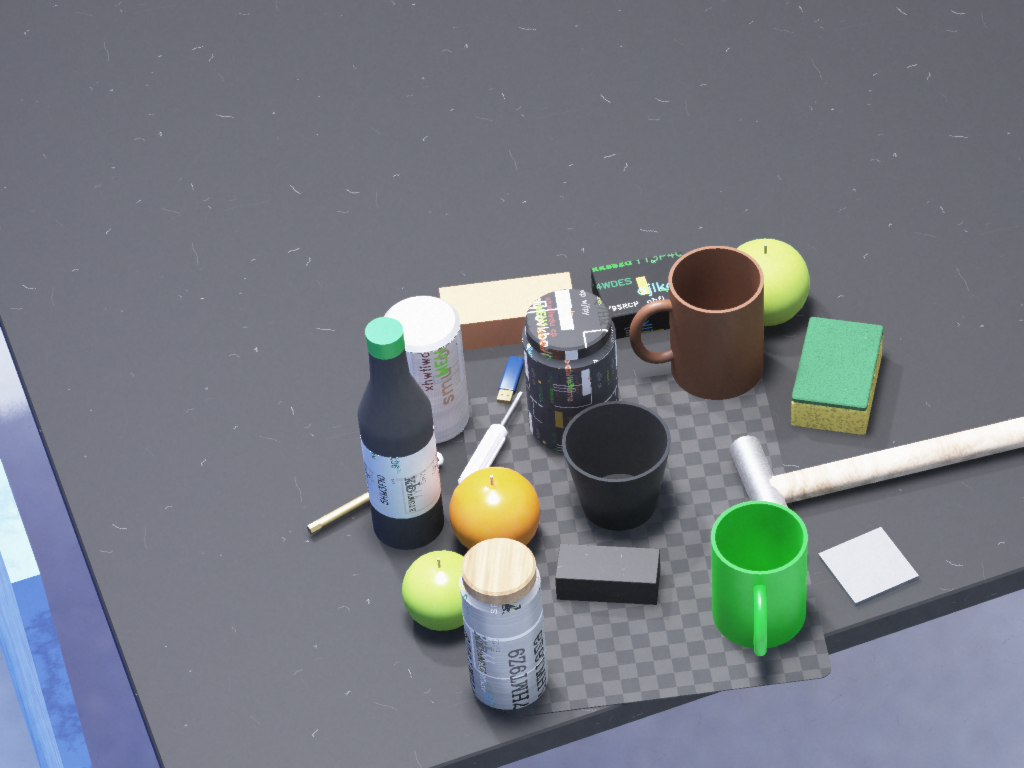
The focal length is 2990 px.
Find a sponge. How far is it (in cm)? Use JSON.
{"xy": [837, 375], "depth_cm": 254.5}
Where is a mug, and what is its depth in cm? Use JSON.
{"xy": [711, 323], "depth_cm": 251.3}
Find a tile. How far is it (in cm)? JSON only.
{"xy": [868, 566], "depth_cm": 244.0}
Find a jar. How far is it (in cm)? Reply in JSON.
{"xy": [503, 623], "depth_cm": 228.0}
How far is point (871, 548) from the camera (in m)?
2.453
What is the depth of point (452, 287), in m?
2.649
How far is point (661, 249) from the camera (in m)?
2.714
